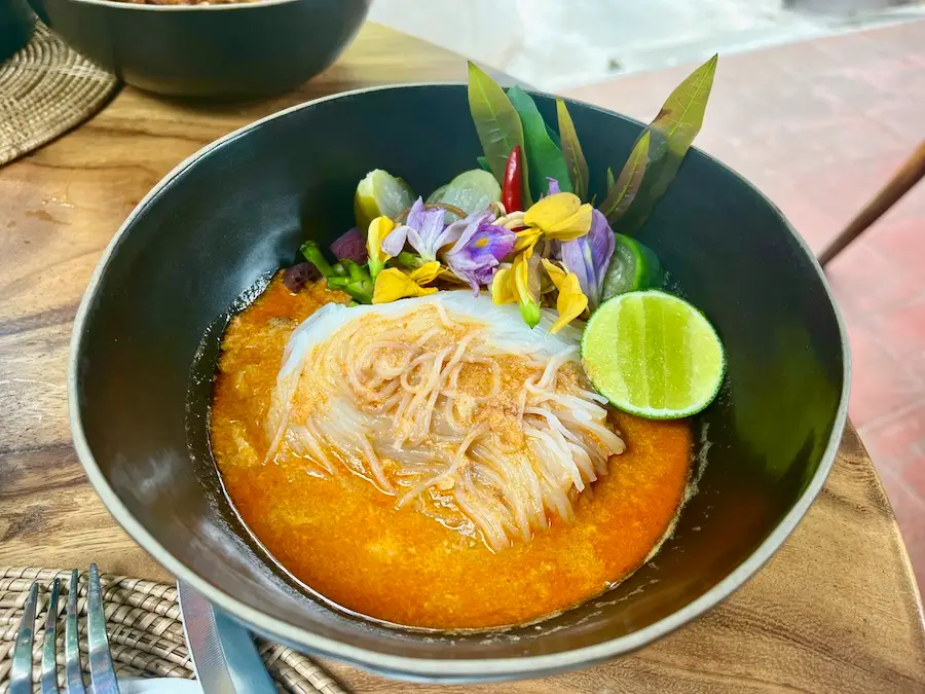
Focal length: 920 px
Q1. What's the z-distance of the rice noodle from the camera?
A1. 27.9 centimeters

Q2. I need to know if the red chili pepper is closer than 60 centimeters to the camera. Return a boolean.
A2. True

Q3. Length of the straight line joining the red chili pepper near [513, 183] and the green leaf garnish near [667, 144]?
A3. 5.1 centimeters

